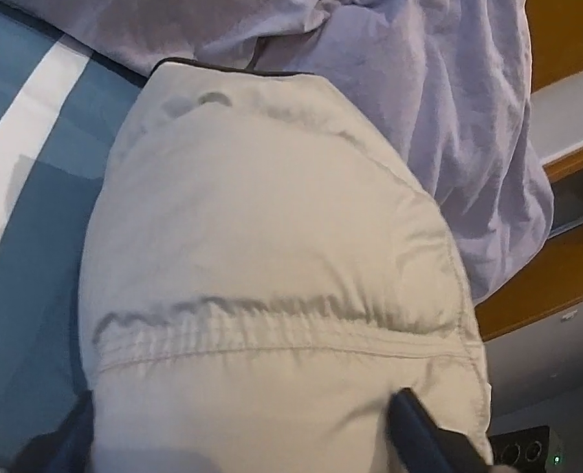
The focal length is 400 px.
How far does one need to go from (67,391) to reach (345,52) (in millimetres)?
308

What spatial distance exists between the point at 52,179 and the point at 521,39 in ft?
1.410

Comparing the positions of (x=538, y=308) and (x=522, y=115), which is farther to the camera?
(x=538, y=308)

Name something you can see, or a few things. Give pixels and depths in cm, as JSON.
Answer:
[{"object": "folded beige puffer jacket", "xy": [272, 272], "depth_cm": 10.3}]

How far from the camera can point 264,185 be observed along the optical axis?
0.116 meters

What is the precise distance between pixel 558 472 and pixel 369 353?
0.302 m

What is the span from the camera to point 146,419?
0.084 m

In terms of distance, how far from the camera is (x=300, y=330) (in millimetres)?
100

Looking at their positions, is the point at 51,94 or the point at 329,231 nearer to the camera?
the point at 329,231

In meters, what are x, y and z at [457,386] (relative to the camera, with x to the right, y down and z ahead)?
(0.059, 0.050, 0.122)

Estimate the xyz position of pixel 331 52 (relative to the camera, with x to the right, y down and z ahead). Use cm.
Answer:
(3.6, -15.5, 30.8)

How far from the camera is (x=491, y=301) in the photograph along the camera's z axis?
153.2 centimetres

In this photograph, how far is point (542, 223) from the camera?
585 millimetres

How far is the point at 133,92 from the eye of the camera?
0.261m

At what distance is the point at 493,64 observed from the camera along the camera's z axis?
0.331 meters

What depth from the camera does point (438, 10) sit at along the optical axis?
31.0cm

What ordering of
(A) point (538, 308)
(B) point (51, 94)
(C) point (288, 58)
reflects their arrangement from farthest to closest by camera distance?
(A) point (538, 308) > (C) point (288, 58) > (B) point (51, 94)

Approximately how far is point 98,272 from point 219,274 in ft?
0.137
